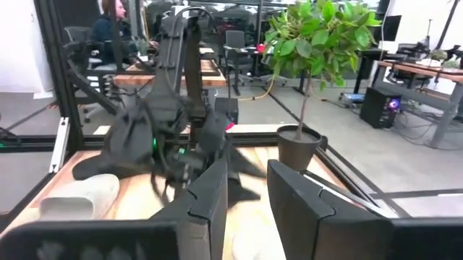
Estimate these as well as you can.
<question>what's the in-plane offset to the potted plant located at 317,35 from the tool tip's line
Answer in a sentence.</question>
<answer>Adjust 6.2 in to the right and 2.5 in up.</answer>
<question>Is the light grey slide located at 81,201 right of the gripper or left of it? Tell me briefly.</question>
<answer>Left.</answer>
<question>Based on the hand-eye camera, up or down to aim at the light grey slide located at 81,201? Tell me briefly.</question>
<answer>Down, toward the light grey slide located at 81,201.</answer>
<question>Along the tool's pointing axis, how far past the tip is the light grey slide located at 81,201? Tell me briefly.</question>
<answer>10.1 in forward.</answer>
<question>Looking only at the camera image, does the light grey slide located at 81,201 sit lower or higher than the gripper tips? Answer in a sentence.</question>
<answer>The light grey slide located at 81,201 is lower in the camera image.</answer>
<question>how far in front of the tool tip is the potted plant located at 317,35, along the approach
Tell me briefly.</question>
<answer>15.4 in forward.</answer>
